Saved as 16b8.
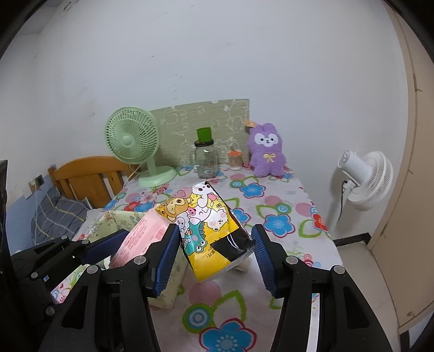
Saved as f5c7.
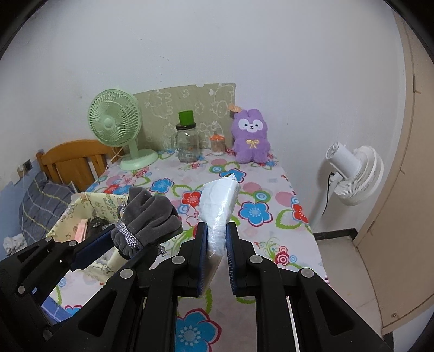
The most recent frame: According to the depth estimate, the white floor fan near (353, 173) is 516 millimetres from the camera.
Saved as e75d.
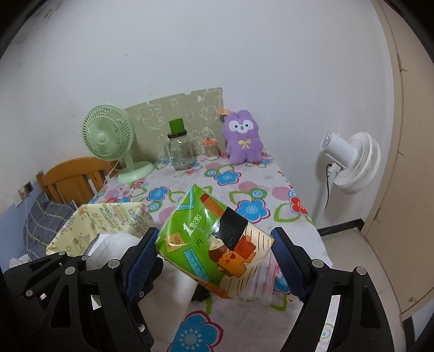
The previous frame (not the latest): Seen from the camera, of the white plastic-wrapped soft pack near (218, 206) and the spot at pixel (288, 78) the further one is the spot at pixel (288, 78).
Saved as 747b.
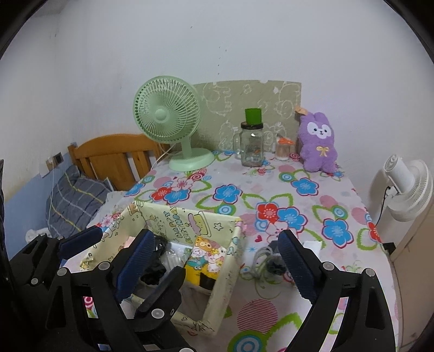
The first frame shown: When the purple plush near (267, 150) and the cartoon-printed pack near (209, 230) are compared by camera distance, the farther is the purple plush.
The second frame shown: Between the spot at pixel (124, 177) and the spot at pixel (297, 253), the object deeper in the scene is the spot at pixel (124, 177).
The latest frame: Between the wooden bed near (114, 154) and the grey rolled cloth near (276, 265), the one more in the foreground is the grey rolled cloth.
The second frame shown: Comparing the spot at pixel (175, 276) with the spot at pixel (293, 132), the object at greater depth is the spot at pixel (293, 132).
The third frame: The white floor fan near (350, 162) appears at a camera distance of 512 millimetres.
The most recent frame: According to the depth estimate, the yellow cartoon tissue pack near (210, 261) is 205 millimetres from the camera.
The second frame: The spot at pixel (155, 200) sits 127 millimetres from the camera.
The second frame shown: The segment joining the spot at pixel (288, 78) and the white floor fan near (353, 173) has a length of 471 millimetres.
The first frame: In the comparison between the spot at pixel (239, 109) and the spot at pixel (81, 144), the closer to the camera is the spot at pixel (239, 109).
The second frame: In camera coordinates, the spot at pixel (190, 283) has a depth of 67 millimetres.
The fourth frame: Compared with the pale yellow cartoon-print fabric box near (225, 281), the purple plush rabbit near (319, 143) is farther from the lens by 295 millimetres.
